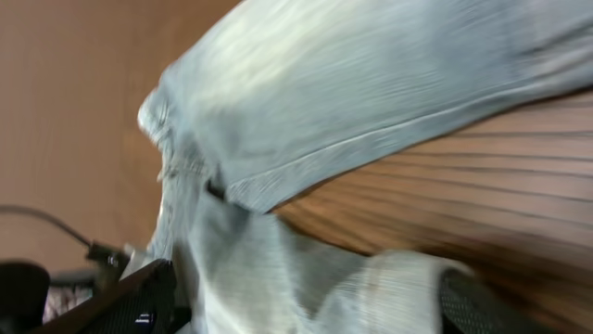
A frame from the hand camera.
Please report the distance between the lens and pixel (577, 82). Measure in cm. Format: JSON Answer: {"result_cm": 11.5}
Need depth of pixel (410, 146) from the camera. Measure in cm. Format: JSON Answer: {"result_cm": 16.7}
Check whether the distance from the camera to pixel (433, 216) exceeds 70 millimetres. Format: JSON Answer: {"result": true}
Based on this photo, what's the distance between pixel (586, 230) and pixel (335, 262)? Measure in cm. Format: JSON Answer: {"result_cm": 12.5}
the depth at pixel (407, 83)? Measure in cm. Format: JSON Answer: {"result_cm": 17.1}
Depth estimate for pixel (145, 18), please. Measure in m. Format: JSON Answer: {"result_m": 0.691}
